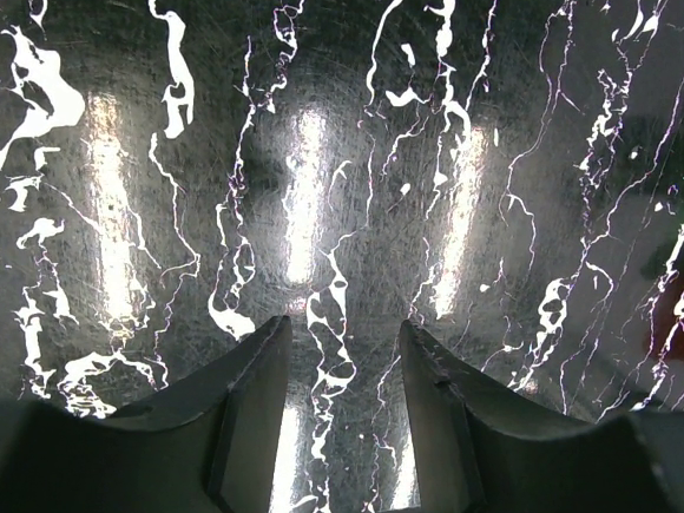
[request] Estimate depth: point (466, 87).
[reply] Roughly 243 millimetres from the viewpoint.
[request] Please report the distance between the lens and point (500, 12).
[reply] The camera is 233 millimetres from point (500, 12).
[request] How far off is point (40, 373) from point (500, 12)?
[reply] Close to 304 millimetres.
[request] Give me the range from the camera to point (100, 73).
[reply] The depth is 200 millimetres.
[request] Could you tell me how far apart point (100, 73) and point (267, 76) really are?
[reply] Straight line: 71 millimetres.
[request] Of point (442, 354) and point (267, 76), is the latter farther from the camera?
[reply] yes
